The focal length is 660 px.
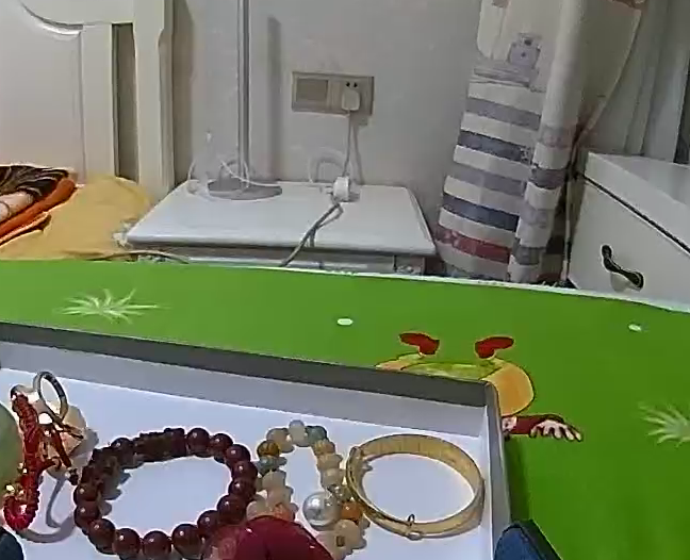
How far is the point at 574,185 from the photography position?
0.938 m

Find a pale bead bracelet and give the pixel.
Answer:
(306, 474)

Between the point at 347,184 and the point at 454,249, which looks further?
the point at 347,184

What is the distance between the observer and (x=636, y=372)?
39.9 centimetres

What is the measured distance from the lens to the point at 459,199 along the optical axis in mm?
1159

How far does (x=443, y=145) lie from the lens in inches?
56.65

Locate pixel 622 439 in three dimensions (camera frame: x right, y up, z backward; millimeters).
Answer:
(152, -81, -327)

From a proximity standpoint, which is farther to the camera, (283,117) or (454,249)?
(283,117)

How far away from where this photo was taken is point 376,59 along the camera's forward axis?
4.506ft

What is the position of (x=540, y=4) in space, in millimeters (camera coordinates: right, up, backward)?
(338, 469, -1015)

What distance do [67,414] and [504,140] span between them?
95.5 cm

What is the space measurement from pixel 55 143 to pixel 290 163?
1.779 feet

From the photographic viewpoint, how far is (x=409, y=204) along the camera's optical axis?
1330 mm

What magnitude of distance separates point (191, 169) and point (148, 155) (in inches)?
4.06

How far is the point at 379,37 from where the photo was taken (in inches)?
53.40

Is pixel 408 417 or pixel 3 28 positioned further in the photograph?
pixel 3 28

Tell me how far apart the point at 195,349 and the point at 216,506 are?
0.094 meters

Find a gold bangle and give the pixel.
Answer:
[412, 484]

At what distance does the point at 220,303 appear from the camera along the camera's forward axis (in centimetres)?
45.1

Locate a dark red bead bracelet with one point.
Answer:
(167, 495)
